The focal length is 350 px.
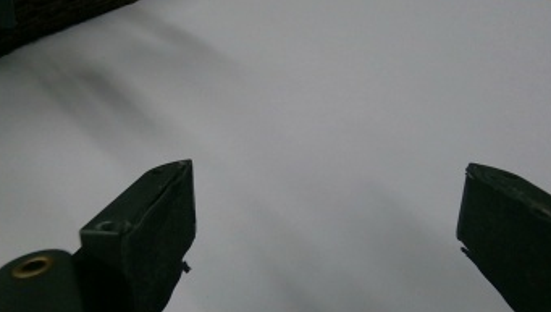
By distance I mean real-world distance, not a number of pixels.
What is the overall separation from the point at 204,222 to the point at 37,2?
0.286 meters

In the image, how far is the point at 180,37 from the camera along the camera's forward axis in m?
0.329

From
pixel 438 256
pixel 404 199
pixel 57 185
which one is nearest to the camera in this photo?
pixel 438 256

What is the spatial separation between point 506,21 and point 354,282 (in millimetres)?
269

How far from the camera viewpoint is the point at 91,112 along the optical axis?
0.272 metres

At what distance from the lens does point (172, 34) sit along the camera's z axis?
1.096ft

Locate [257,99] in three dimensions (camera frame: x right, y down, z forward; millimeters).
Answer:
(-13, -42, 260)

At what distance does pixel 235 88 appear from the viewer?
27.2 centimetres

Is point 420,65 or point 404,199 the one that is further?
point 420,65

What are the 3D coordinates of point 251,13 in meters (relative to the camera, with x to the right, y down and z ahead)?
(-0.024, -0.140, 0.345)

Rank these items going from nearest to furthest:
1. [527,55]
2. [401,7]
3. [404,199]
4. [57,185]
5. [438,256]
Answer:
[438,256] → [404,199] → [57,185] → [527,55] → [401,7]

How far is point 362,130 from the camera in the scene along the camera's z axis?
0.750 ft

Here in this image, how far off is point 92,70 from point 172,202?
278 millimetres

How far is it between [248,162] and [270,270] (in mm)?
72

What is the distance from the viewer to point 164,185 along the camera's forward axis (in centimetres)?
8.0

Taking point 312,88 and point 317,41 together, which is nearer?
point 312,88

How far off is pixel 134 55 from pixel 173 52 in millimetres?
36

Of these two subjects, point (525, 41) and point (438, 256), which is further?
point (525, 41)

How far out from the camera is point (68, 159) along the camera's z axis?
24.3 centimetres

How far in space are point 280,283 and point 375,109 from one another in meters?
0.135

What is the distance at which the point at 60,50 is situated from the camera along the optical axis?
335 mm

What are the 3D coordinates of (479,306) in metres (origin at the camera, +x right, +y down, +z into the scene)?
(0.091, 0.067, 0.152)

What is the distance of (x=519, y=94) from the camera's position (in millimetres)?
233
